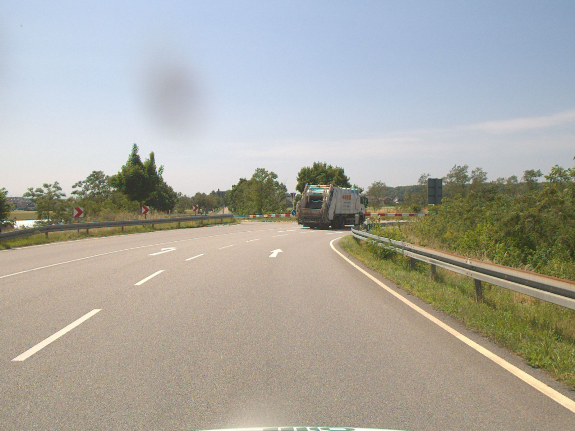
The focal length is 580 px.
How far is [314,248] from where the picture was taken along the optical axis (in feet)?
80.6

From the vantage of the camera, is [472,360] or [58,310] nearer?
[472,360]

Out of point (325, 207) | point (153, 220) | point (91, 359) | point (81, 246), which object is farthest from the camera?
point (325, 207)

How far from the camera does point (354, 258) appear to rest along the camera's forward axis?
63.5 feet

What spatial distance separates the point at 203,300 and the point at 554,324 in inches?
215

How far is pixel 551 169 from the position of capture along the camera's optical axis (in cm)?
1964

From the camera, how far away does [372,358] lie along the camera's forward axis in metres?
6.22

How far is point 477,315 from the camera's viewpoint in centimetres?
843

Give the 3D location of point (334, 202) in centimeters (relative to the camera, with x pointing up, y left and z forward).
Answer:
(109, -390, 4877)

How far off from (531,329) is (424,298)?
11.2ft

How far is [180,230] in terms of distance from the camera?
39214 millimetres

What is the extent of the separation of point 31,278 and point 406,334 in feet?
29.6

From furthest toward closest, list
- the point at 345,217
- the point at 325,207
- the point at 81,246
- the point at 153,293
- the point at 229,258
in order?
the point at 345,217, the point at 325,207, the point at 81,246, the point at 229,258, the point at 153,293

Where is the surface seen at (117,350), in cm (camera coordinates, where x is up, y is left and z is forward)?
(-141, 187, 634)

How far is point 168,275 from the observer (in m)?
13.6

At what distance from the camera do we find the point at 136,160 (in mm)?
54974

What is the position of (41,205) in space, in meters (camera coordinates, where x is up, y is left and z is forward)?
(0.77, 19.54, 45.82)

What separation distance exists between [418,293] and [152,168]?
46.9 meters

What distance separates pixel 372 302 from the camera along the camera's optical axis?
10.0 metres

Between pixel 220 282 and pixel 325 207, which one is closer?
pixel 220 282

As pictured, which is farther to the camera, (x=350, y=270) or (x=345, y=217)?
(x=345, y=217)

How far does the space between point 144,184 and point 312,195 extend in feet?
54.3

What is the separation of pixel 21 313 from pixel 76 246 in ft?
52.9
